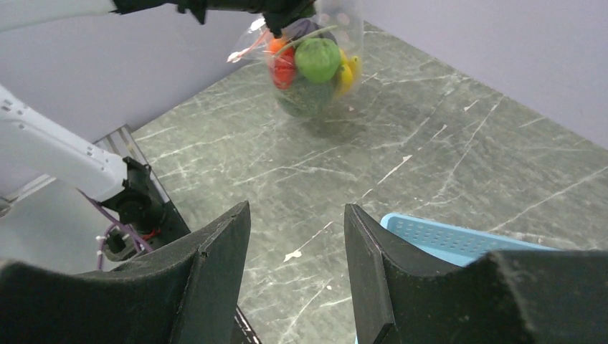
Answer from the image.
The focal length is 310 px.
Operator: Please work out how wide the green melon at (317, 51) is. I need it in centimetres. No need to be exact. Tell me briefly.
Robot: For the green melon at (317, 51), the width is 8 centimetres.
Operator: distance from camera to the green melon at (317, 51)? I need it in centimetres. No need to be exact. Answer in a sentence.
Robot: The range from the camera to the green melon at (317, 51) is 51 centimetres.
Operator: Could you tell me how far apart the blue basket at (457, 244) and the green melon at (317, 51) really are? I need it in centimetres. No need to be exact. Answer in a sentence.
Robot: The vector from the blue basket at (457, 244) to the green melon at (317, 51) has a length of 38 centimetres.
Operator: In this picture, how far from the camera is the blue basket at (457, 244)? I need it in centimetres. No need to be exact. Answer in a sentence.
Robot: The range from the camera to the blue basket at (457, 244) is 49 centimetres.
